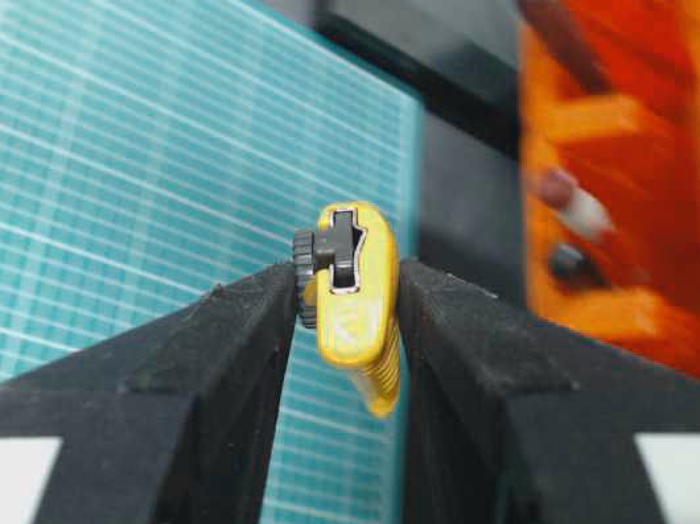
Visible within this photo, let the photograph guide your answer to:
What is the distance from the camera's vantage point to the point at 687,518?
7.7 cm

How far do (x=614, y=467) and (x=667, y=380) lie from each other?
0.02 meters

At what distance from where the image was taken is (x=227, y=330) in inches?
4.32

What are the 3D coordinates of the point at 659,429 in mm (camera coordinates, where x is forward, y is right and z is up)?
(81, 29, -16)

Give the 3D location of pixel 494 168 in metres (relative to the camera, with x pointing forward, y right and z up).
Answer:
(0.519, 0.087, 0.056)

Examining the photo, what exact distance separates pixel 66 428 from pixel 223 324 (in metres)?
0.04

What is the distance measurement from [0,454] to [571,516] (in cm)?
5.1

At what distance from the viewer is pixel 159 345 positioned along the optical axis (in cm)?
10.2

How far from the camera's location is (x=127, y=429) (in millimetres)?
80

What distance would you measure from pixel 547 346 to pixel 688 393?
1.9 centimetres

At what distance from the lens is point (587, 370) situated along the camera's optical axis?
0.10 metres

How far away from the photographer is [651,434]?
8.1 cm

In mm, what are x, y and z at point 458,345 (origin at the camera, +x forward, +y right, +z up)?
(108, 14, -10)

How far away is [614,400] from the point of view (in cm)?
8.7

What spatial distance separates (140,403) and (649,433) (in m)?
0.05

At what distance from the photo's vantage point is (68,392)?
86mm

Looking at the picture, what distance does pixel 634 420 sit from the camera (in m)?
0.08
